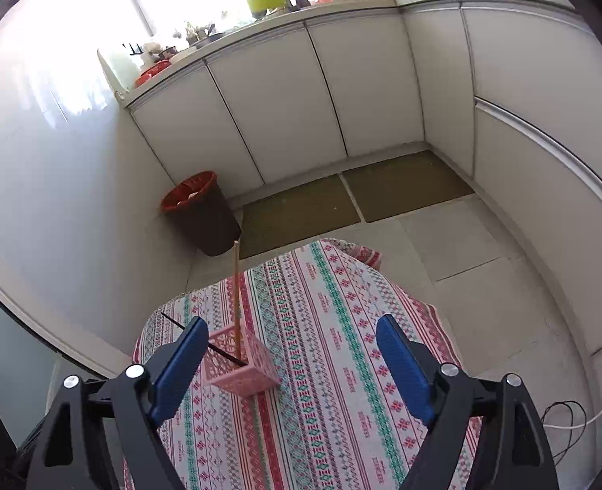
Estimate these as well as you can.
Determine whether the spot at [339, 263] is positioned at a distance of less than 100 cm from the camera.

Yes.

What depth would a depth sensor at the camera report for the holder seen at [243, 370]?

27.3 cm.

Of the spot at [217, 463] and the spot at [386, 119], which has the smaller depth?

The spot at [217, 463].

Give the depth of the spot at [339, 199] relative to the camera.

105.0 cm.

